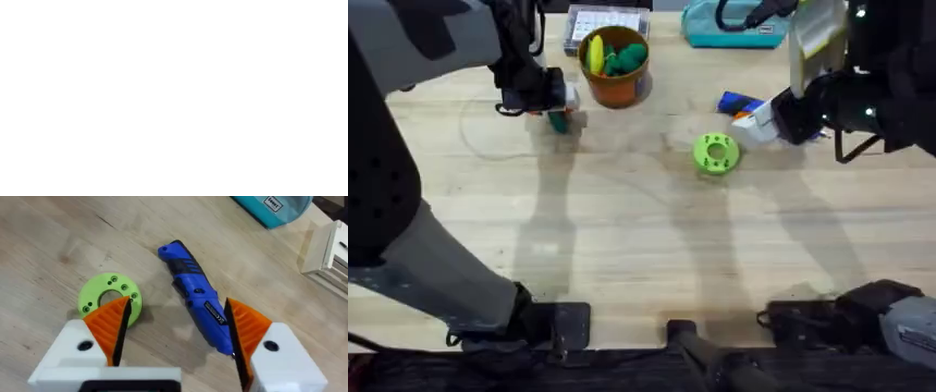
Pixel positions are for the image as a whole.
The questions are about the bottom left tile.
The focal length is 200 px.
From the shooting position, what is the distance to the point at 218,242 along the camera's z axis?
0.37 m

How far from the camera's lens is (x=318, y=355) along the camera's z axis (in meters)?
0.41

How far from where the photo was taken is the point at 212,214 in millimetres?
368

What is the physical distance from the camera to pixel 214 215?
1.212ft

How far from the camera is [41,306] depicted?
0.28 meters

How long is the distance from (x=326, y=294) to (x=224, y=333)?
0.29 m

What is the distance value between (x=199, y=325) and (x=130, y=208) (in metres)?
0.22

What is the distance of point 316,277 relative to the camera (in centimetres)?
40.8

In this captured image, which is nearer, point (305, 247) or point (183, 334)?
point (183, 334)

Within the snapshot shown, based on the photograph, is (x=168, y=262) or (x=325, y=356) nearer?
(x=168, y=262)

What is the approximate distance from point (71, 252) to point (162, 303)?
0.16 metres

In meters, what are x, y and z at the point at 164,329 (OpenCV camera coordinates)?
(-0.019, 0.063, 0.327)

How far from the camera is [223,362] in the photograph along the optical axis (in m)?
0.35

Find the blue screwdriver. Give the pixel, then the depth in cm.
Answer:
(197, 294), 30.0 cm

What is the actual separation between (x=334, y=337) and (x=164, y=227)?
0.42m

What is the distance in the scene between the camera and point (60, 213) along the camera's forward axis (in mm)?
299

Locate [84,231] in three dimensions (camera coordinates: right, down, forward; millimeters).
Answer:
(-141, -92, 306)

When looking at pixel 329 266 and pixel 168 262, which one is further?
pixel 329 266
